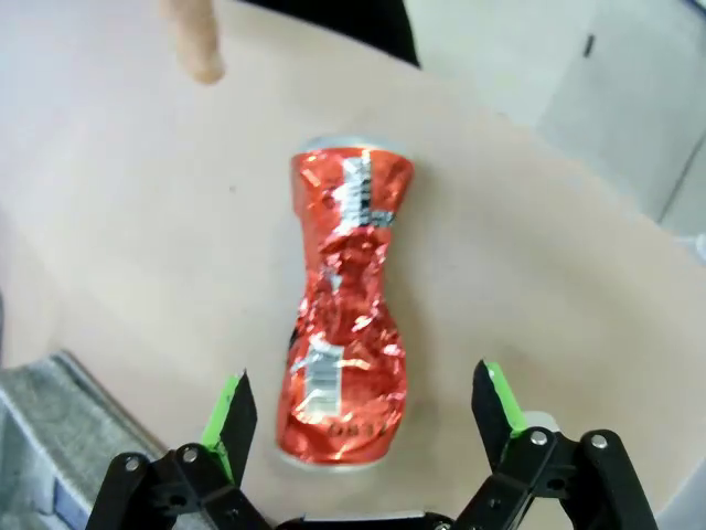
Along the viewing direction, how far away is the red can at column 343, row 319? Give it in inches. 5.7 inches
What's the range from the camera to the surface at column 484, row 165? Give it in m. 0.171 metres
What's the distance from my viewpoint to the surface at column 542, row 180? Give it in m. 0.165 metres
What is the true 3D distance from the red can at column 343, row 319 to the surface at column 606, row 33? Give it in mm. 1320 millimetres
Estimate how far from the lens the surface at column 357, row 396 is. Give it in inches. 5.7 inches
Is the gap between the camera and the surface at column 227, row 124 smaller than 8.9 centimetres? nope
